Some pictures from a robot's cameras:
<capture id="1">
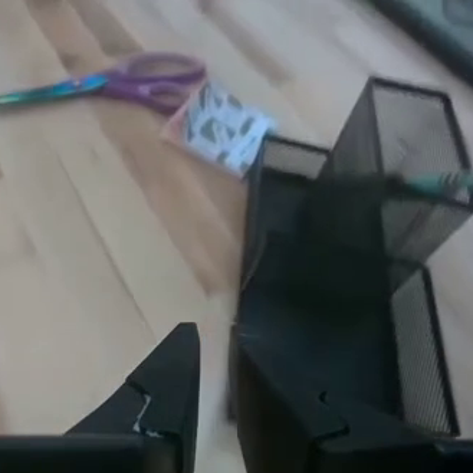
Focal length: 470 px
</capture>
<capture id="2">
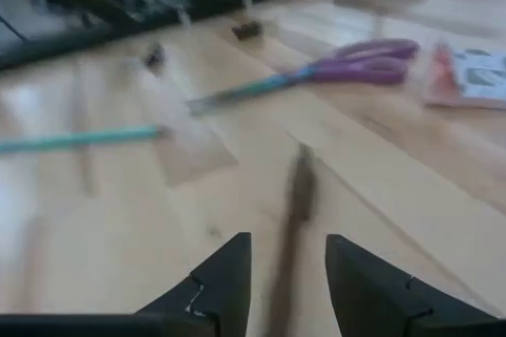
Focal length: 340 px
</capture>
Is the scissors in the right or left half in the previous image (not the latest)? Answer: left
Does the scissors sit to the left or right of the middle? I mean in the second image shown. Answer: right
